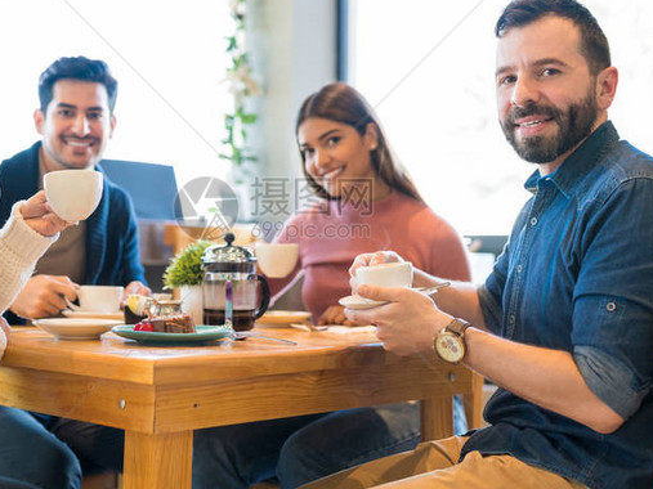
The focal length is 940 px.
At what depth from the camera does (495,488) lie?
127 centimetres

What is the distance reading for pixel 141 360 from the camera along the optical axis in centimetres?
118

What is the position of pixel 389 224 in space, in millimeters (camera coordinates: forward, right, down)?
(2387, 159, -51)

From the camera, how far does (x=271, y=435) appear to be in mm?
1932

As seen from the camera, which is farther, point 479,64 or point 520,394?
point 479,64

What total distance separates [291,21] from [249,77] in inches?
12.3

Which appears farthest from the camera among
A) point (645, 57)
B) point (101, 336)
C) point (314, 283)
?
point (645, 57)

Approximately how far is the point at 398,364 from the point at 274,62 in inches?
107

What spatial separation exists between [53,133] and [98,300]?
0.88 meters

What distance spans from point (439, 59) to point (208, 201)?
1179mm

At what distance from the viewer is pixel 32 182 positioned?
2.41m

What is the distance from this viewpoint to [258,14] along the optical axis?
164 inches

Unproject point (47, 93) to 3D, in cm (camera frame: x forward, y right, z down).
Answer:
(255, -77, -42)

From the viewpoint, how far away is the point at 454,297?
1.70 meters

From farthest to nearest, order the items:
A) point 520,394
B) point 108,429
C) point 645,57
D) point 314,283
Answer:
point 645,57, point 314,283, point 108,429, point 520,394

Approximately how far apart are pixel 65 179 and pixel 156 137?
2582 millimetres

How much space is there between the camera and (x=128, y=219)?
256 centimetres

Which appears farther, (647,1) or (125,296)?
(647,1)

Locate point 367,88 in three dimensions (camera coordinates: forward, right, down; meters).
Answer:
(4.22, 0.18, -0.71)

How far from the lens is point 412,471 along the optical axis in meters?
1.50

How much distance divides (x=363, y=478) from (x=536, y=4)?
79 cm

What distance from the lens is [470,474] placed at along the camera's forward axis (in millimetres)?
1295

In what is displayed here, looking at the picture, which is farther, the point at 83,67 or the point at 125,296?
the point at 83,67
